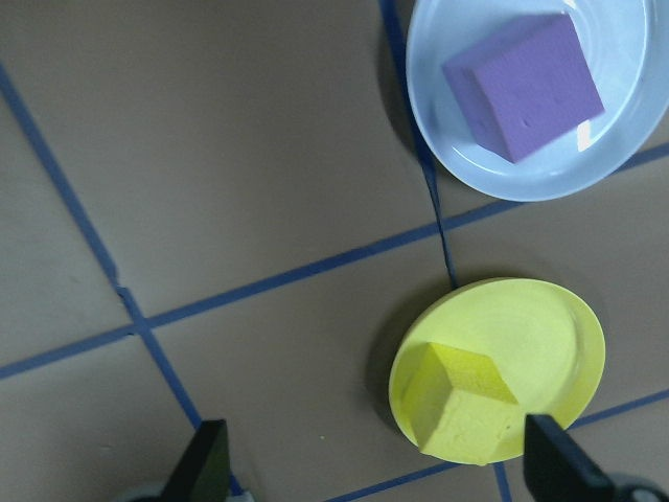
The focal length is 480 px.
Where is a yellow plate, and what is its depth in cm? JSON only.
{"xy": [541, 337], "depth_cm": 45.4}
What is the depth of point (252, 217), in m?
0.380
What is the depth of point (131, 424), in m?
0.434
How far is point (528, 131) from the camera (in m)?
0.315
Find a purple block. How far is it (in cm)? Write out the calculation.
Location: (524, 88)
Endpoints: (496, 32), (556, 136)
Apparent span = sqrt((556 - 496)**2 + (136 - 32)**2) = 120 px
True span ~ 8.4 cm
Depth = focal length * true span / apparent span = 480 * 8.4 / 120 = 33.6 cm
